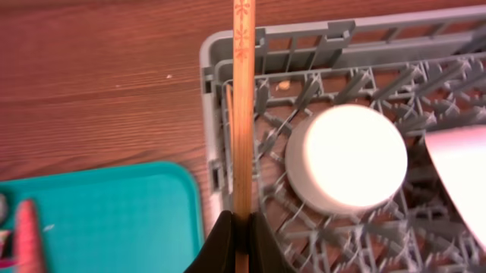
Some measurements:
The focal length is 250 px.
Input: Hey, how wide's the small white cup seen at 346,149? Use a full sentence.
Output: Edge to edge, the small white cup seen at 346,149 spans 4.6 inches.
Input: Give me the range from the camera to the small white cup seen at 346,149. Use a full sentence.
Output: Relative to the camera, the small white cup seen at 346,149 sits at a depth of 9.1 inches.
